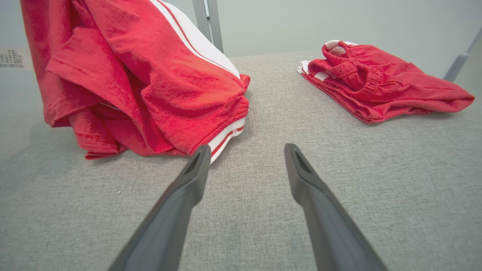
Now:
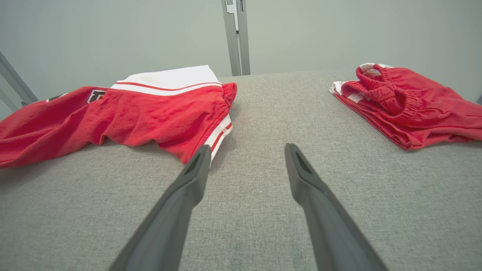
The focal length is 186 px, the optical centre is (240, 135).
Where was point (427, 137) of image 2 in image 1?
[388, 110]
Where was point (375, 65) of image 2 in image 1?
[340, 42]
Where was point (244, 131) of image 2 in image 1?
hidden
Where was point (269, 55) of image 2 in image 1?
[243, 39]
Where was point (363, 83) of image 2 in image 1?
[329, 61]
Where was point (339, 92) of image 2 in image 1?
[306, 71]
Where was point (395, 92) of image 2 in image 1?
[357, 67]
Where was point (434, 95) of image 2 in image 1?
[396, 69]
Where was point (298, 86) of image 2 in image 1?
[267, 67]
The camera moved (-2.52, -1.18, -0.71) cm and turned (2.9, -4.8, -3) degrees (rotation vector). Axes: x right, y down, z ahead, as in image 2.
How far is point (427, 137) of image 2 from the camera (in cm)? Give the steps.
In image 1: (388, 110)
Lens distortion: too large to triangulate
Depth by eye ~ 21.5 cm
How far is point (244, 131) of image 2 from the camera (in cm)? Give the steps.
In image 1: hidden, so can't triangulate
Depth by eye ~ 26.4 cm
